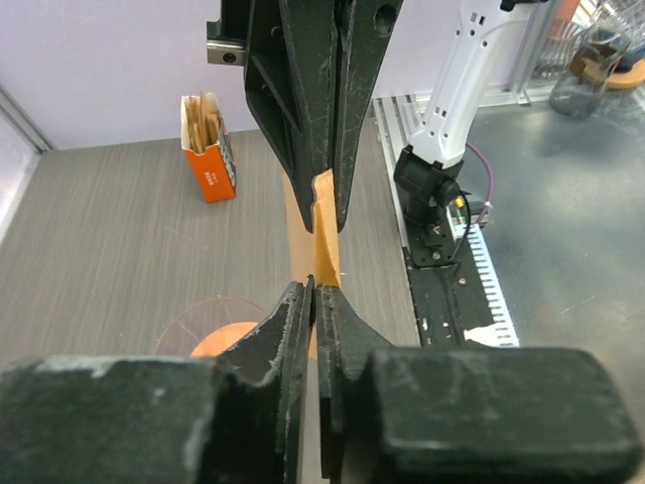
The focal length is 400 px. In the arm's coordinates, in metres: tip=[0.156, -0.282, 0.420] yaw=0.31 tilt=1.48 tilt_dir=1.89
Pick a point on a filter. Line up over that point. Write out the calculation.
Filter: pixel (325, 242)
Spot straight below the gripper: (314, 292)
Error right in the image ~ 0.007 m
Error up in the image ~ 0.007 m
Image right, in the arm's axes = (cos(yaw), sin(yaw)) = (cos(0.31), sin(0.31)) = (0.952, 0.305)
Image up, in the arm's axes = (-sin(yaw), cos(yaw)) = (-0.305, 0.952)
Move = error right * image right + error up * image up = 0.007 * (0.952, 0.305) + 0.007 * (-0.305, 0.952) = (0.005, 0.009) m
New position = tip + move = (0.156, -0.282) + (0.005, 0.009) = (0.161, -0.273) m
Distance to move = sqrt(0.005**2 + 0.009**2) = 0.010 m
Lined up to begin with (within 0.02 m)? 0.010 < 0.02, so yes
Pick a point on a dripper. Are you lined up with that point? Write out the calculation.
Dripper: pixel (217, 338)
Spot straight below the gripper: (314, 292)
Error right in the image ~ -0.134 m
Error up in the image ~ 0.085 m (measured parallel to the ground, though from here the point appears below the landing spot)
Image right, in the arm's axes = (cos(yaw), sin(yaw)) = (cos(0.31), sin(0.31)) = (0.952, 0.305)
Image up, in the arm's axes = (-sin(yaw), cos(yaw)) = (-0.305, 0.952)
Move = error right * image right + error up * image up = -0.134 * (0.952, 0.305) + 0.085 * (-0.305, 0.952) = (-0.153, 0.040) m
New position = tip + move = (0.156, -0.282) + (-0.153, 0.040) = (0.003, -0.242) m
Distance to move = sqrt((-0.153)**2 + 0.040**2) = 0.158 m
Lined up (within 0.02 m)? 0.158 >= 0.02, so no
